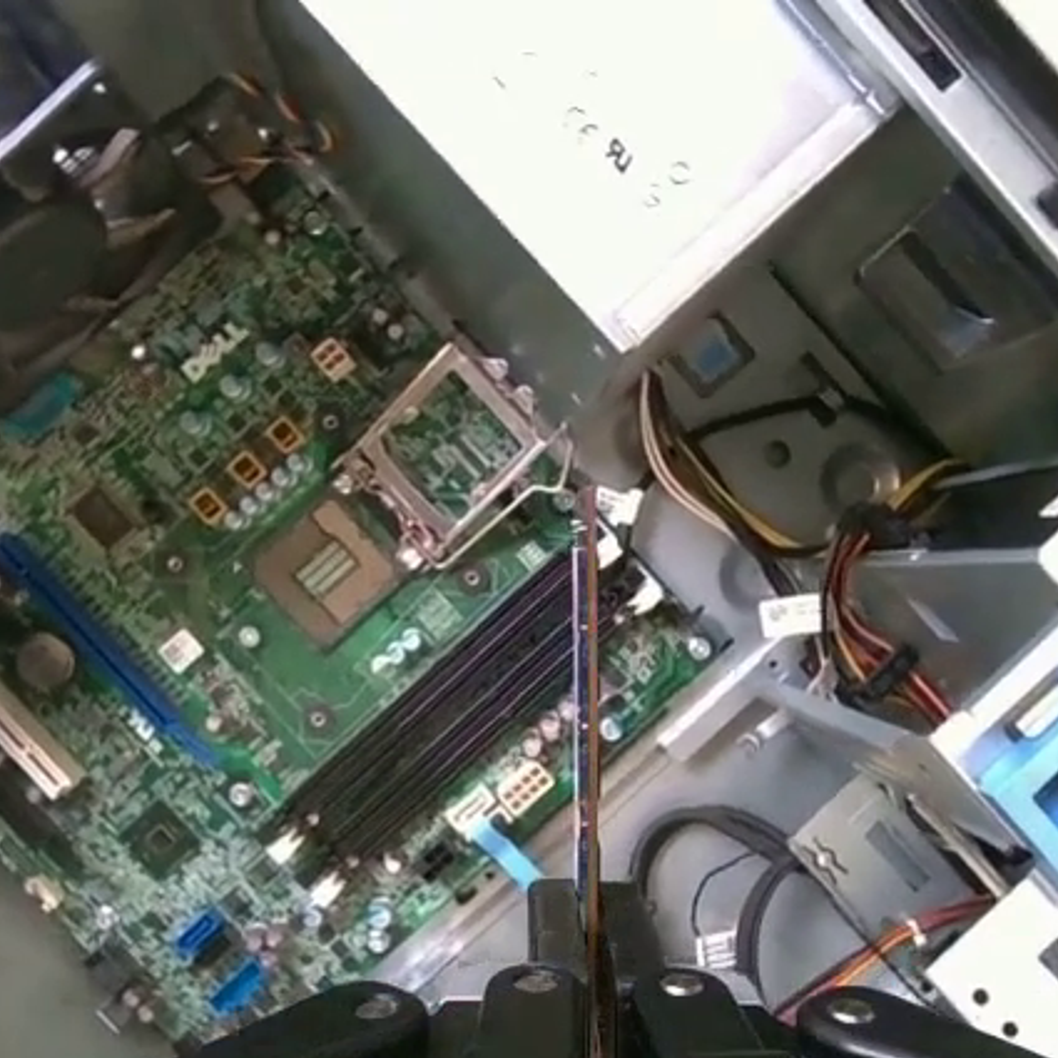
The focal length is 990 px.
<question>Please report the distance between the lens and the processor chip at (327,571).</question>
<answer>Somewhere near 0.351 m.</answer>
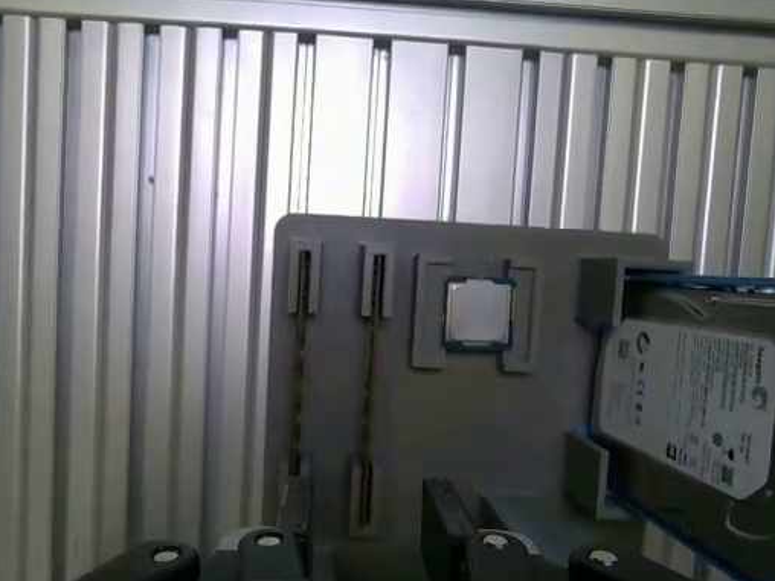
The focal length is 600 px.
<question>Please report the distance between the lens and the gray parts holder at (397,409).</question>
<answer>Somewhere near 0.315 m.</answer>
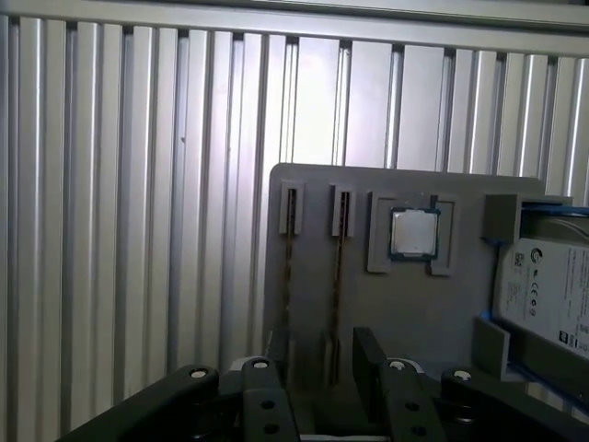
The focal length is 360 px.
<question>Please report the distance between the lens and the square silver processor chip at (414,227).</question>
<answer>Somewhere near 0.256 m.</answer>
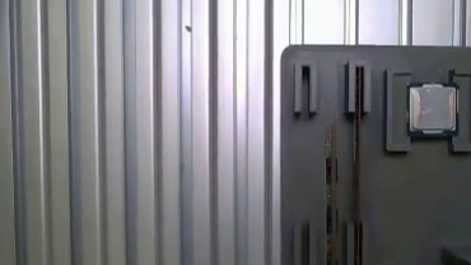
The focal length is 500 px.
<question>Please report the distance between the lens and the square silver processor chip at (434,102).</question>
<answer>Somewhere near 0.342 m.</answer>
